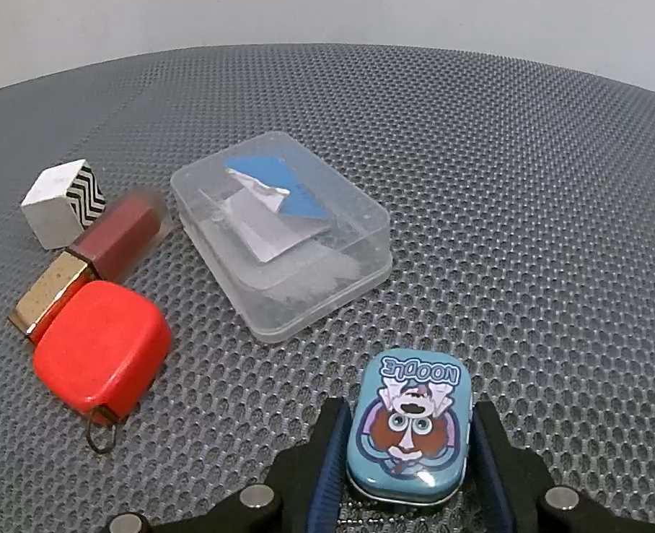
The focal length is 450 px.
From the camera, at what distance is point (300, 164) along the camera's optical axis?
190 millimetres

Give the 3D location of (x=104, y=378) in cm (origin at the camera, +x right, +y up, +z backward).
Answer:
(-7.5, -3.5, -13.0)

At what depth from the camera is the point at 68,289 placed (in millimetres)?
156

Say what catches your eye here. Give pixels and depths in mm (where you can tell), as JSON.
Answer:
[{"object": "clear plastic box", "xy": [280, 240]}, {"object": "dark red lipstick", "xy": [104, 258], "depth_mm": 169}, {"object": "zigzag-patterned cube", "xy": [64, 201], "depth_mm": 186}, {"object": "grey mat", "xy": [630, 244], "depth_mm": 164}, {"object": "red rounded case", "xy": [100, 352], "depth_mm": 136}]

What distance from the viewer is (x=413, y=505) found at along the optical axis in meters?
0.09

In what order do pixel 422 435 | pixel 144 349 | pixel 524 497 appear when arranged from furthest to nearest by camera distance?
pixel 144 349 > pixel 422 435 > pixel 524 497

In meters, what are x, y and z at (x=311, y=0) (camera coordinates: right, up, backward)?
(-0.024, 0.231, -0.339)

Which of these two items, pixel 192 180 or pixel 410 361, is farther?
pixel 192 180

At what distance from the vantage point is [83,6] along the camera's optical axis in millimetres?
372

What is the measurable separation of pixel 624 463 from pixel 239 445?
0.398 feet

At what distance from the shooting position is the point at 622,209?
0.18m

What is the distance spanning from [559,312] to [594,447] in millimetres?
53

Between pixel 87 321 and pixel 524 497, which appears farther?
pixel 87 321

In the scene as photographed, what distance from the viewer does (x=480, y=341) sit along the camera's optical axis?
143 mm

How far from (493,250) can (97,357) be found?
0.510ft

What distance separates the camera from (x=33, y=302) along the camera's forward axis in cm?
15.1

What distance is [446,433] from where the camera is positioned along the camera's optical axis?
0.321 feet

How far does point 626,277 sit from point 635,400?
0.06 meters
